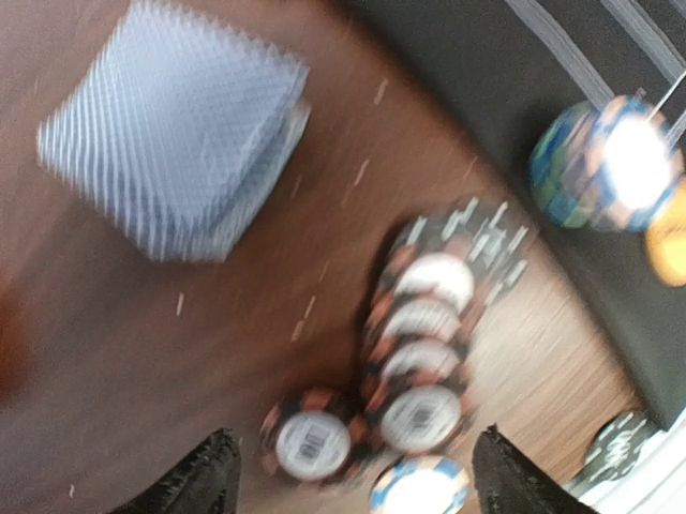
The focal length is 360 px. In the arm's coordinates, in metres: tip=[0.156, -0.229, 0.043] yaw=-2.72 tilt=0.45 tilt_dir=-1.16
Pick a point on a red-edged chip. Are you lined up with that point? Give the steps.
Red-edged chip: at (315, 438)
Spot straight below the gripper: (357, 413)
Error right in the image ≈ -0.015 m
Error up in the image ≈ -0.009 m
Image right, in the arm's axes = (cos(yaw), sin(yaw)) = (cos(-2.72), sin(-2.72)) = (-0.912, -0.409)
Image up, in the arm's axes = (-sin(yaw), cos(yaw)) = (0.409, -0.912)
Move = error right × image right + error up × image up = -0.015 × (-0.912, -0.409) + (-0.009) × (0.409, -0.912) = (0.010, 0.014) m
New position = tip + move = (0.156, -0.229) + (0.010, 0.014) = (0.166, -0.215) m
Distance to move = √(0.010² + 0.014²) = 0.017 m
Lined up (within 0.02 m)? 0.017 < 0.02, so yes
